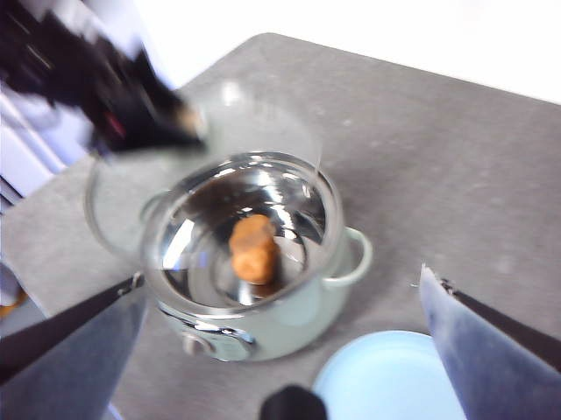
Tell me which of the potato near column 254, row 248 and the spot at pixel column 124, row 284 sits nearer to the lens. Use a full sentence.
Between the potato near column 254, row 248 and the spot at pixel column 124, row 284, the one that comes first in depth is the spot at pixel column 124, row 284.
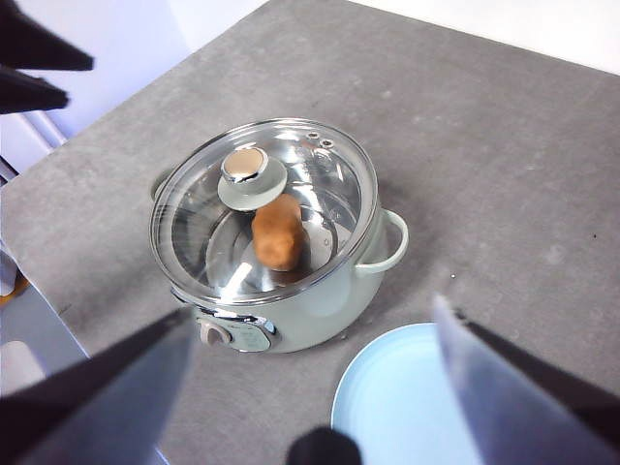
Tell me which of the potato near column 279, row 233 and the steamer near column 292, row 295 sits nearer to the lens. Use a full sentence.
Between the potato near column 279, row 233 and the steamer near column 292, row 295, the one that comes first in depth is the steamer.
